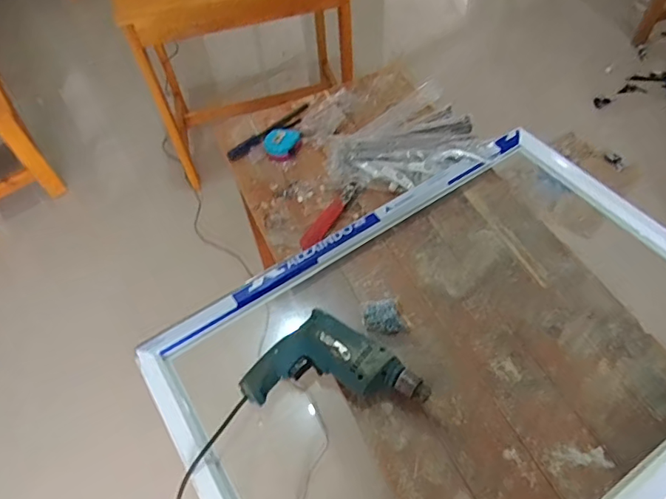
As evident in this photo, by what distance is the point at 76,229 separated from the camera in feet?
6.886

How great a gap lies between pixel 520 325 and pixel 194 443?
521mm

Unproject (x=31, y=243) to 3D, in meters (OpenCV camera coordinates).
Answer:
(-1.276, -0.024, 2.058)

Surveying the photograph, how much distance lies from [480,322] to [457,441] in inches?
7.49

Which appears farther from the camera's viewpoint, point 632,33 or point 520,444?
point 632,33

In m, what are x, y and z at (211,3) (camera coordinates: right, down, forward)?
(-0.338, -0.684, 1.349)

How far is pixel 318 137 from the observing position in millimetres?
1032

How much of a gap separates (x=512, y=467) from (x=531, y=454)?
3.3 centimetres

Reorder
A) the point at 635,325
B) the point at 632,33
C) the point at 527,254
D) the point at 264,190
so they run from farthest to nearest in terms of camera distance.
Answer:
the point at 632,33 > the point at 264,190 > the point at 527,254 > the point at 635,325

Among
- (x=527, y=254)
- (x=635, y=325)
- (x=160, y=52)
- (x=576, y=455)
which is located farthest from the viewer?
(x=160, y=52)

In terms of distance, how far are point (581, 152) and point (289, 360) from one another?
1591mm

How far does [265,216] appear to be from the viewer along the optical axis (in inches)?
36.68

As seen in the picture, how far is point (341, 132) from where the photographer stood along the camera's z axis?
1030 mm

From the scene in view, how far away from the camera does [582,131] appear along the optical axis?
2.032 m

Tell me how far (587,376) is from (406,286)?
29.9cm

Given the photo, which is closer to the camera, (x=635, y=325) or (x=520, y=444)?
(x=520, y=444)

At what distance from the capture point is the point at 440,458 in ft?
2.218

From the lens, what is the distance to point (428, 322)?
30.99 inches

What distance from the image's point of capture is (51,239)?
2.077m

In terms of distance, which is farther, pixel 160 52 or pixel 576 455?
pixel 160 52

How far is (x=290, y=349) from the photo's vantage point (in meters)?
0.706

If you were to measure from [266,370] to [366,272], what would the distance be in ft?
0.829

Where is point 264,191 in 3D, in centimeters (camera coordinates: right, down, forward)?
(-14.1, -11.9, 99.4)
